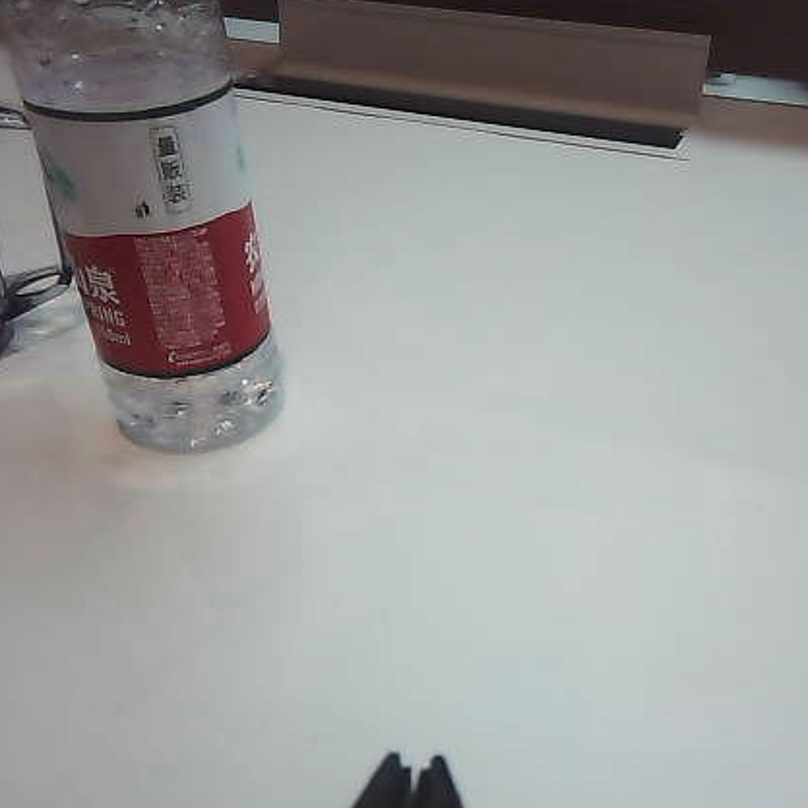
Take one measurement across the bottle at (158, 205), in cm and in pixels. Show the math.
Physical size ≈ 6.0 cm
Edge pixels: (62, 229), (246, 185)
Apparent size = √((246 - 62)² + (229 - 185)²) = 189 px
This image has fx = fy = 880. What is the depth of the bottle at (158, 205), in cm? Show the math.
Depth = focal length · physical size / apparent size = 880 · 6.0 / 189 = 27.9 cm
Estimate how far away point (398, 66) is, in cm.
73.2
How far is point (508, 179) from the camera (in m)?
0.56
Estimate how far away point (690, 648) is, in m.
0.26
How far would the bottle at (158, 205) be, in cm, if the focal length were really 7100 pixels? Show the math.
Depth = focal length · physical size / apparent size = 7100 · 6.0 / 189 = 225.4 cm
